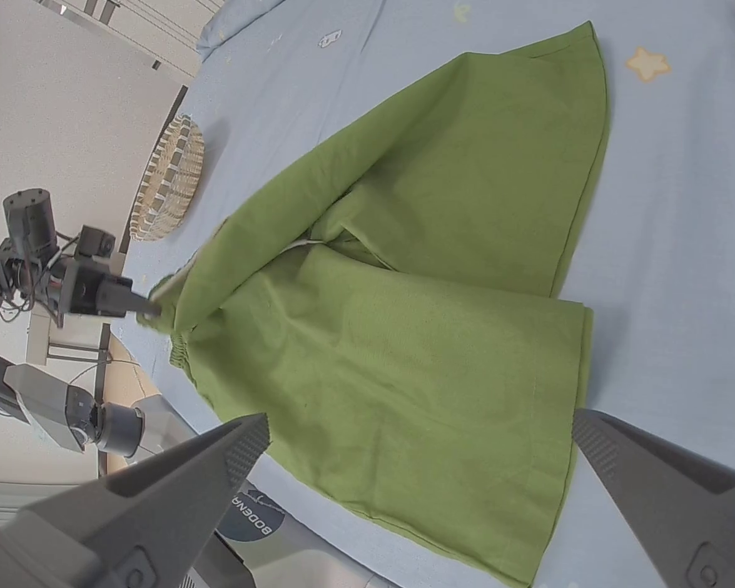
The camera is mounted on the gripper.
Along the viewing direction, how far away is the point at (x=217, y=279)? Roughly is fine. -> 0.31 m or so.
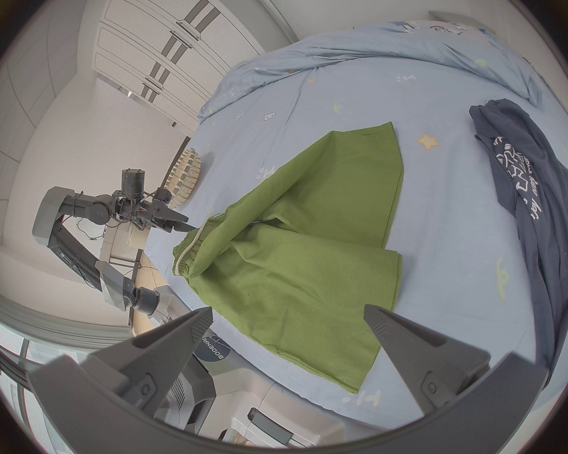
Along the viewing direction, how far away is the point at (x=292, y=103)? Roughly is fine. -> 0.42 m or so.
